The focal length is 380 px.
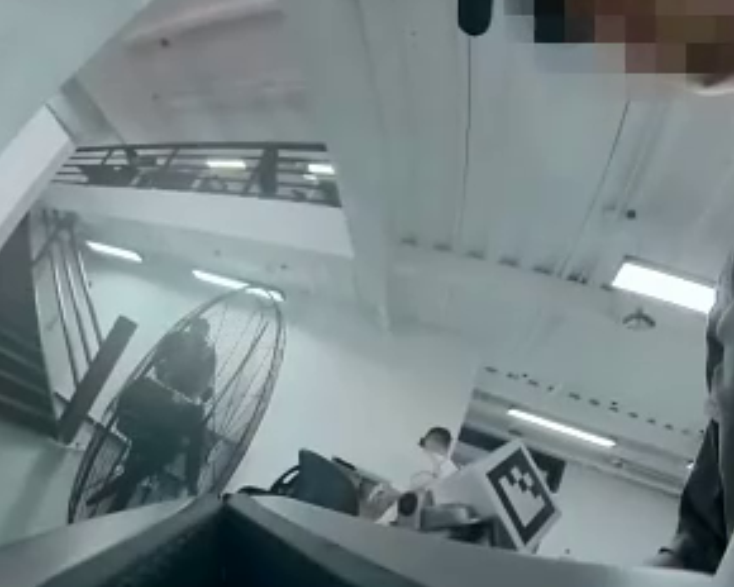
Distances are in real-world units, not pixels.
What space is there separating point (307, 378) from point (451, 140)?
2.494 m

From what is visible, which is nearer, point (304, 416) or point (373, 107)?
point (373, 107)

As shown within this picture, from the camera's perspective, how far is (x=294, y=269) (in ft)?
12.462

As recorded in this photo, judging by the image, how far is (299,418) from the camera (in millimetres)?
3492

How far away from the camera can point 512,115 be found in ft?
6.225

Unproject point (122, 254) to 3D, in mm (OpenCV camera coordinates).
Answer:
(-2840, -501, 3888)

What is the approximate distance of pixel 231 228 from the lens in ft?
10.744

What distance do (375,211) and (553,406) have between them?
127.47 inches

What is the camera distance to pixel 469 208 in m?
2.560

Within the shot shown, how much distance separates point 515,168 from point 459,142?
336 millimetres

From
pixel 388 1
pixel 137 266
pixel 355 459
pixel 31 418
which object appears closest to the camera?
pixel 388 1

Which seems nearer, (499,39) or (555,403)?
(499,39)

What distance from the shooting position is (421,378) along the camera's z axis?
374.8cm

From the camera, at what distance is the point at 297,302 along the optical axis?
408.8cm

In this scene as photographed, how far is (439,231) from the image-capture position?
111.47 inches

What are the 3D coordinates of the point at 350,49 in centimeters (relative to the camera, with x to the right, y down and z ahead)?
(-0.9, -110.5, 163.2)

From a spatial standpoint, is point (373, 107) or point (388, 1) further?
point (373, 107)

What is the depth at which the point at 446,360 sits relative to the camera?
384.6 centimetres

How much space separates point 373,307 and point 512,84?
89.07 inches

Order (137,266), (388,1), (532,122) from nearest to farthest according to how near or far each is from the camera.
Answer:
1. (388,1)
2. (532,122)
3. (137,266)

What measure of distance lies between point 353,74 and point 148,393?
1.678m

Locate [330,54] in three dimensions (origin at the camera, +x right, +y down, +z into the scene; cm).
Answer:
(-10.1, -107.8, 161.1)

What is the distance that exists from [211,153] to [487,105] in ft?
10.707
